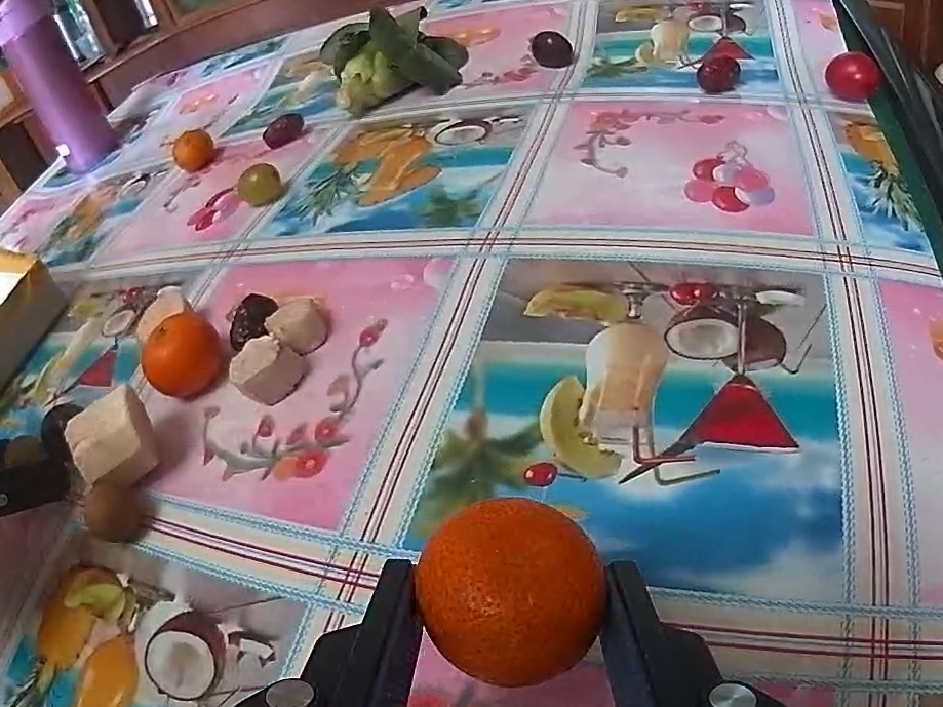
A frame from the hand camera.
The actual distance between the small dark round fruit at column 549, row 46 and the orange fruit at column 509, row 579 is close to 14.7 in.
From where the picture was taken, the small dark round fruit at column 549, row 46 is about 14.2 in away.
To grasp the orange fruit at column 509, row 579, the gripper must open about 1.3 in.
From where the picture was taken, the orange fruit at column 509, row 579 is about 3.9 in away.
